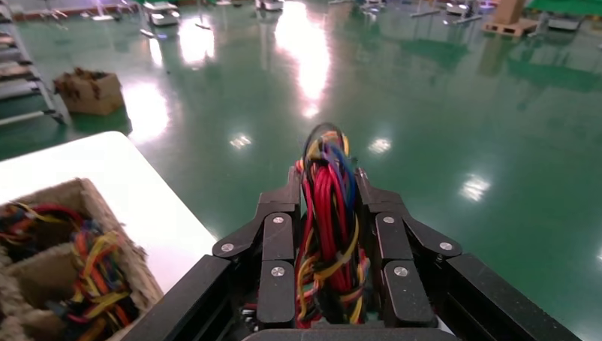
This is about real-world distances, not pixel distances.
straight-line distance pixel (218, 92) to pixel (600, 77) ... 4.7 metres
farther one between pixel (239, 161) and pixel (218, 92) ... pixel (218, 92)
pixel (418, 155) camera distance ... 2.5 metres
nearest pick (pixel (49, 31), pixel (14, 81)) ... pixel (14, 81)
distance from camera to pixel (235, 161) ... 2.3 metres
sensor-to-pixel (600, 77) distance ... 4.1 metres
